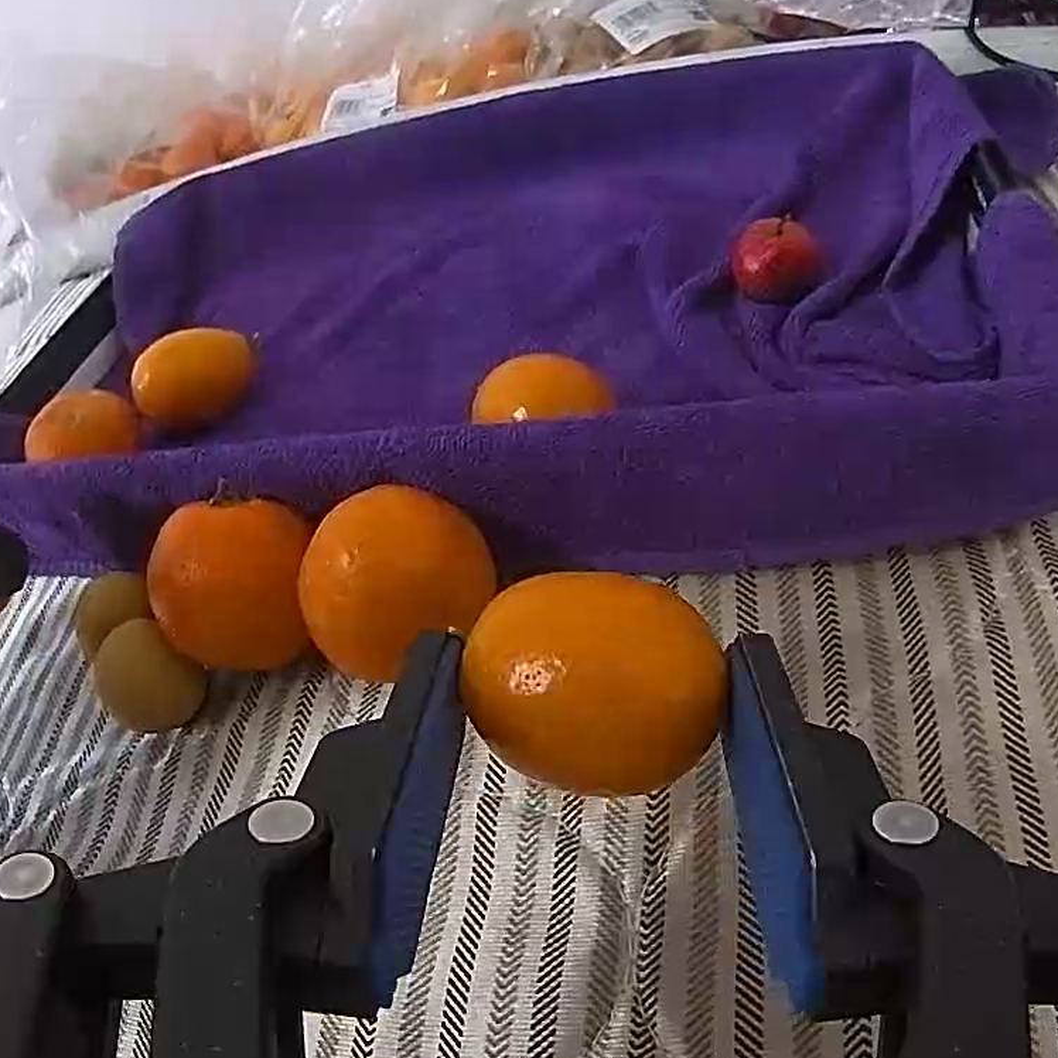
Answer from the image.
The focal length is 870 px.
Question: in this photo, which way does the small red fruit seen at (775,253) have to slide to end up at the towel seen at (941,395): right or left?
Answer: Right.

Question: Destination is the towel seen at (941,395). Moving the small red fruit seen at (775,253) there: closer to the camera or farther from the camera?
Answer: Closer.

Question: Check this for me: is the small red fruit seen at (775,253) narrower than 44 millimeters? Yes or no?
Answer: Yes.

